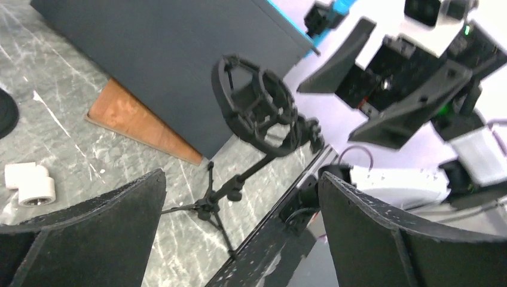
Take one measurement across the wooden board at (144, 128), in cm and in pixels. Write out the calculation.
Real size ≈ 22.1 cm
Opposite edges: (98, 98), (198, 164)
Size in the image = √((198 - 98)² + (164 - 98)²) = 120 px
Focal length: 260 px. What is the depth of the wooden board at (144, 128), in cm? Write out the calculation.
Distance = focal length × real size / size in the image = 260 × 22.1 / 120 = 47.9 cm
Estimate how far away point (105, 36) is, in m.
0.470
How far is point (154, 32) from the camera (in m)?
0.458
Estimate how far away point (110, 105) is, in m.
0.475
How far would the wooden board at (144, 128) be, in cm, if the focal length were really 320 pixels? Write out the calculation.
Distance = focal length × real size / size in the image = 320 × 22.1 / 120 = 58.9 cm
